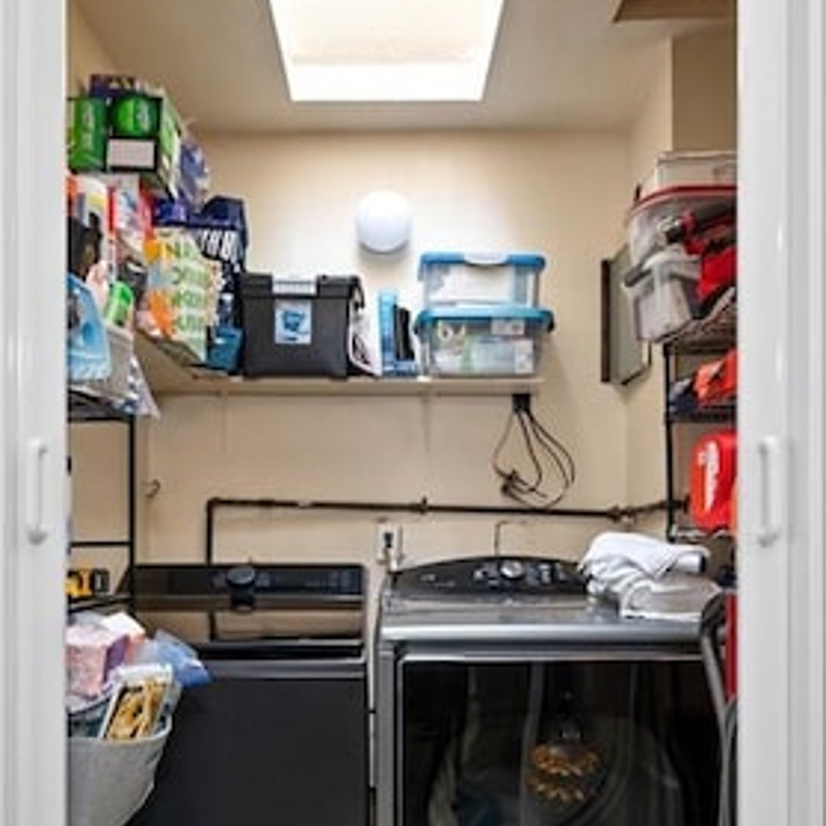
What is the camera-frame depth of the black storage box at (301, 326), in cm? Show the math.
Edges: (240, 305), (363, 305)
True span across the view ≈ 33.1 cm
Span in pixels = 363 - 240 = 123 px
Focal length ≈ 1060 px
Depth = focal length * true span / span in pixels = 1060 * 33.1 / 123 = 285.3 cm
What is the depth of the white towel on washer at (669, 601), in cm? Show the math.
Edges: (619, 594), (714, 598)
True span across the view ≈ 20.0 cm
Span in pixels = sqrt((714 - 619)^2 + (598 - 594)^2) = 95 px
Depth = focal length * true span / span in pixels = 1060 * 20.0 / 95 = 223.2 cm
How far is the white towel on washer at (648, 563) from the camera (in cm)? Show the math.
Edges: (579, 562), (704, 562)
True span across the view ≈ 27.8 cm
Span in pixels = 704 - 579 = 125 px
Depth = focal length * true span / span in pixels = 1060 * 27.8 / 125 = 235.7 cm
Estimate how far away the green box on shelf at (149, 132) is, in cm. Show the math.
Edges: (159, 91), (160, 184)
True span across the view ≈ 17.4 cm
Span in pixels = sqrt((160 - 159)^2 + (184 - 91)^2) = 93 px
Depth = focal length * true span / span in pixels = 1060 * 17.4 / 93 = 198.3 cm
